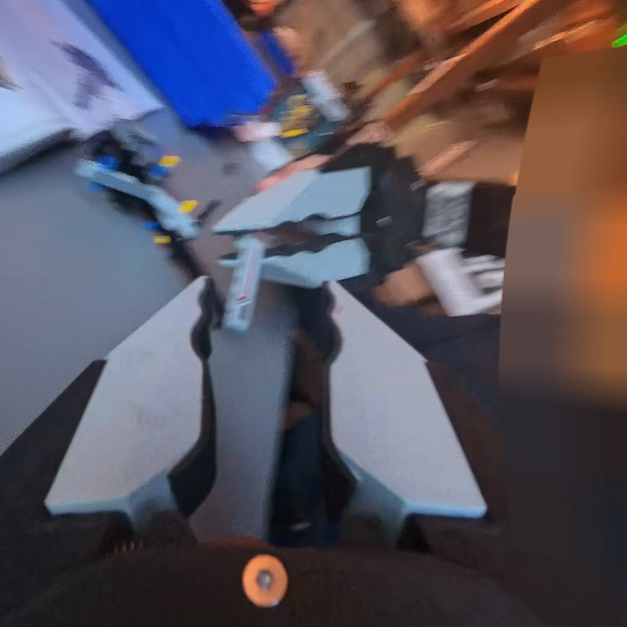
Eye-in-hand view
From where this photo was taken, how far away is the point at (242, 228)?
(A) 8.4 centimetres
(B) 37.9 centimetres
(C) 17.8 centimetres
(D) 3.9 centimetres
(C) 17.8 centimetres
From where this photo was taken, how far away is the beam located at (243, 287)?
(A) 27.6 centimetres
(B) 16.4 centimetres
(B) 16.4 centimetres
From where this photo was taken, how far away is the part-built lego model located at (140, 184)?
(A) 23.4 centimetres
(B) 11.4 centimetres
(A) 23.4 centimetres
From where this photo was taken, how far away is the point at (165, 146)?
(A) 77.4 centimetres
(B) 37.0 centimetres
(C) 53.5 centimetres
(B) 37.0 centimetres
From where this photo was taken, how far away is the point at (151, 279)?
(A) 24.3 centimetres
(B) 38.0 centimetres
(A) 24.3 centimetres
